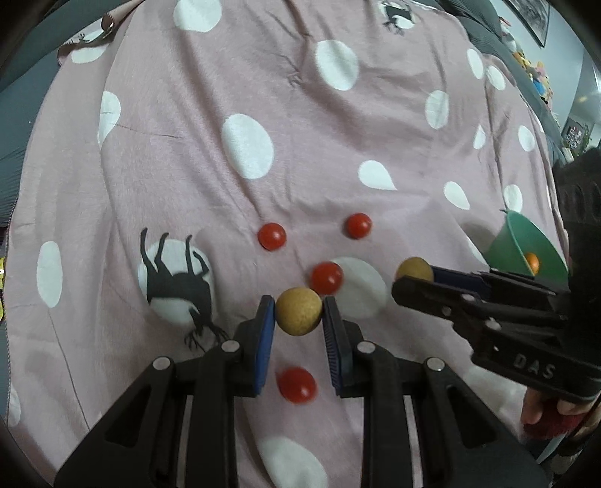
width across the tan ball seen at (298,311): 2.3 cm
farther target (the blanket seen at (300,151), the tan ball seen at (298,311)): the blanket
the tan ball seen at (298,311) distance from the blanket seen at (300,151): 20.9 cm
